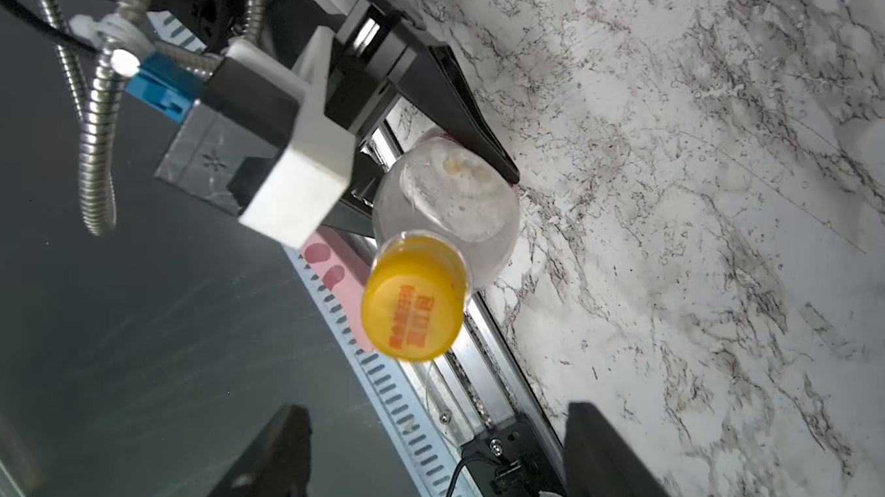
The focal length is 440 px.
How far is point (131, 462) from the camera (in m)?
0.423
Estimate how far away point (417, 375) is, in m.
0.390
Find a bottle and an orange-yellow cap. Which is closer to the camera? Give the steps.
Bottle: at (444, 205), depth: about 17.4 cm
Orange-yellow cap: at (418, 279), depth: about 11.4 cm
Compare the depths: 11.4 < 17.4
Closer: orange-yellow cap
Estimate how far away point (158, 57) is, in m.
0.122
